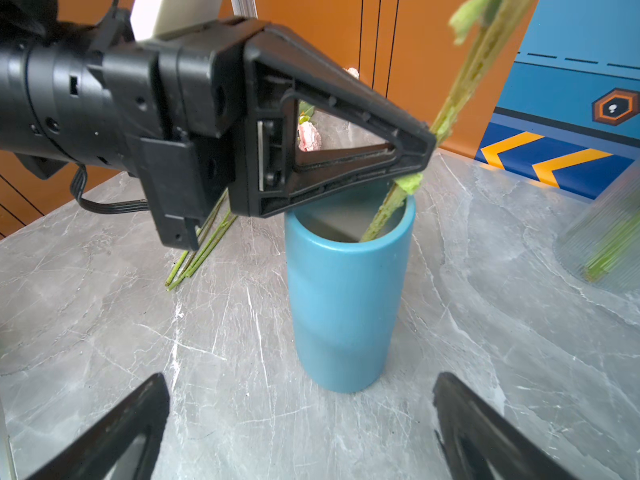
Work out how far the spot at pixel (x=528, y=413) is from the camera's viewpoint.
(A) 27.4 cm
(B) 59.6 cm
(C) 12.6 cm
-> A
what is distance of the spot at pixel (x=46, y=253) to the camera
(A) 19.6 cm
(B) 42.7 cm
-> B
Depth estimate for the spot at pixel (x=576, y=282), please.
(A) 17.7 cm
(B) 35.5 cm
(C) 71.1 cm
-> B
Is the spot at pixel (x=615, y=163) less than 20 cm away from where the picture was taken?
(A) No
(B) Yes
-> A
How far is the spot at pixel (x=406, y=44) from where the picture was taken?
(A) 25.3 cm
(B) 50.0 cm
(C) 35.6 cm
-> B
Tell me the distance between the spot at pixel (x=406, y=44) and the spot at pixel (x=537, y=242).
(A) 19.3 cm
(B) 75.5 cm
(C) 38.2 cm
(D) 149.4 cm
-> C
